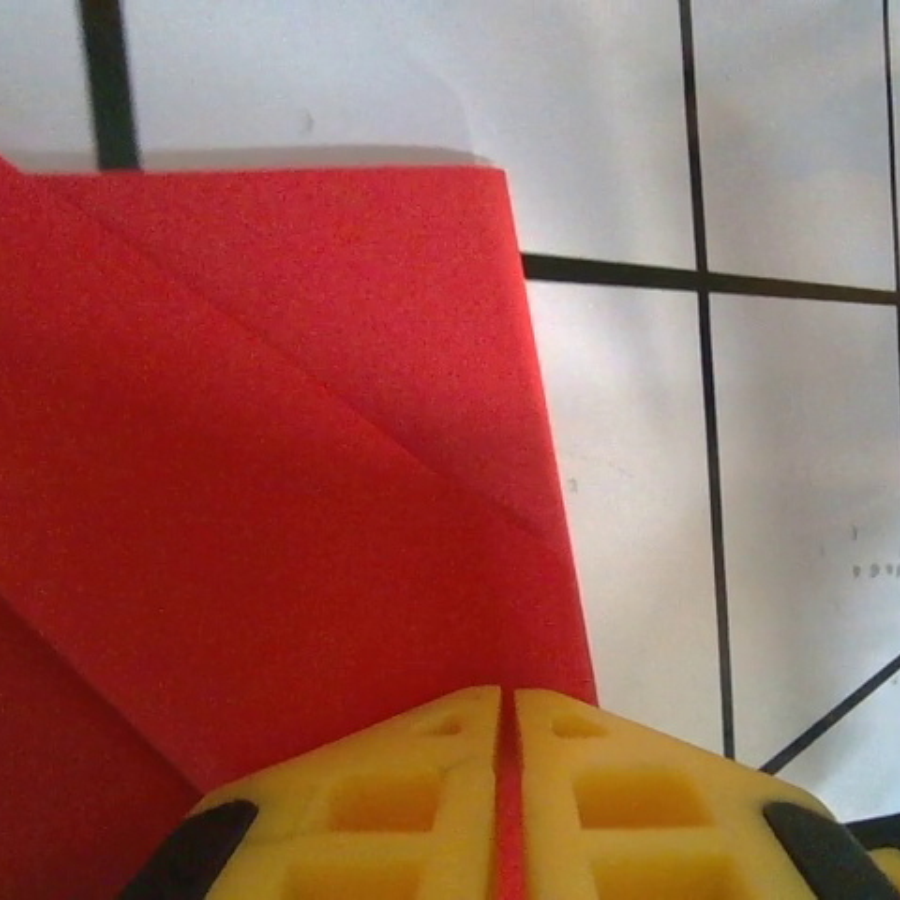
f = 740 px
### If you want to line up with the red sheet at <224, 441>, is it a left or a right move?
Left.

